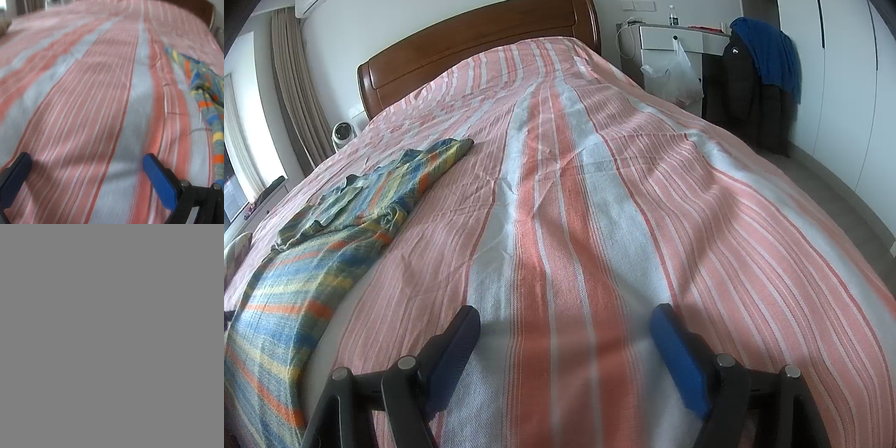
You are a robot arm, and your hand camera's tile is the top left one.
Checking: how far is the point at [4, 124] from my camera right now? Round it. I'd estimate 10 centimeters.
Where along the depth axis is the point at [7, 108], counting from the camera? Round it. About 11 centimeters from the camera.
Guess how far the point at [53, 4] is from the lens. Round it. Around 131 centimeters.
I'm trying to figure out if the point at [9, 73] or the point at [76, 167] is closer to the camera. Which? the point at [76, 167]
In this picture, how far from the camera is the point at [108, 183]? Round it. 10 centimeters or so.
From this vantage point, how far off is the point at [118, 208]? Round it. Depth: 8 centimeters.
